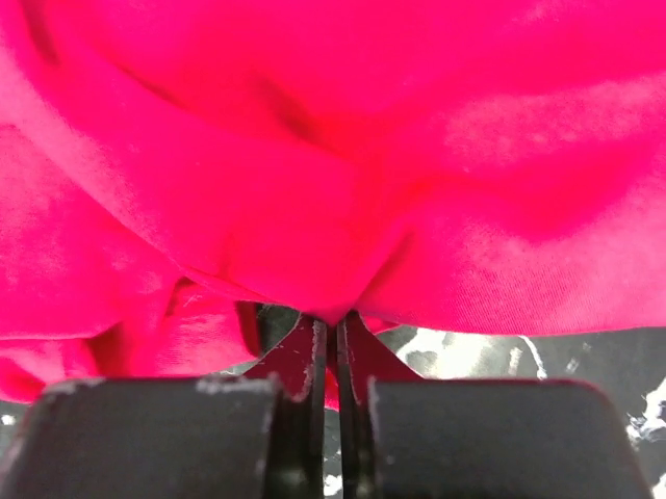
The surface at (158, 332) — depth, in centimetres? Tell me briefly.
In camera coordinates, the surface at (158, 332) has a depth of 14.1 cm.

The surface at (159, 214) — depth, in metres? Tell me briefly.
From the lens, the surface at (159, 214) is about 0.125 m away.

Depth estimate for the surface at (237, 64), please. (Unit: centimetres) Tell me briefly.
The depth of the surface at (237, 64) is 12.5 cm.

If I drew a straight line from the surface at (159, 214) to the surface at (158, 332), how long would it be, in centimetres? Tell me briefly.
distance from the surface at (159, 214) to the surface at (158, 332) is roughly 4.3 cm

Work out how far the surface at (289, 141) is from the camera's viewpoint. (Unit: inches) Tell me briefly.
The surface at (289, 141) appears at a camera distance of 5.0 in.

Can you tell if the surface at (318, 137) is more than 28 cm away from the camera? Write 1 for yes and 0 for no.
0

